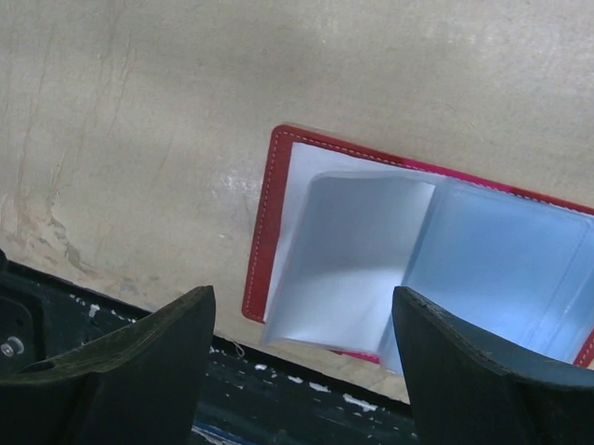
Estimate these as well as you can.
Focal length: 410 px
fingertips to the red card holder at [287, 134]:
2.9 inches
